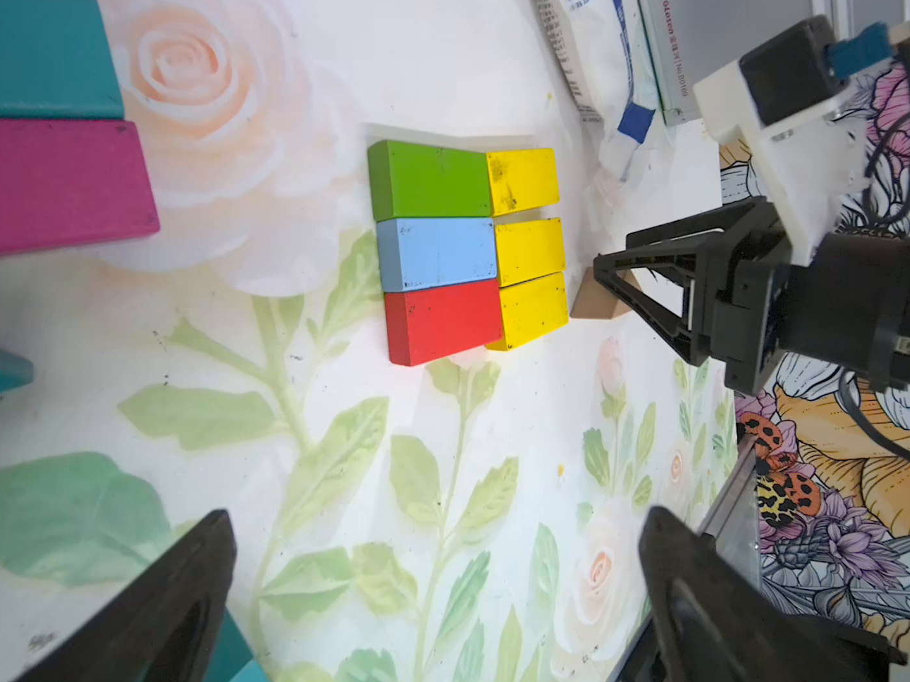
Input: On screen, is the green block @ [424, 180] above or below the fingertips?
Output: Above
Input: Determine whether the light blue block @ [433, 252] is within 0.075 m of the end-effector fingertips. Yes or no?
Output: No
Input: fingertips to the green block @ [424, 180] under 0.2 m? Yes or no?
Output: Yes
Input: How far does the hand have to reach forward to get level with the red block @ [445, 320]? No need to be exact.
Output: 0.11 m
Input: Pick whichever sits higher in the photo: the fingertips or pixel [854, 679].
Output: The fingertips
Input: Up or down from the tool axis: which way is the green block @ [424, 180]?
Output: Up
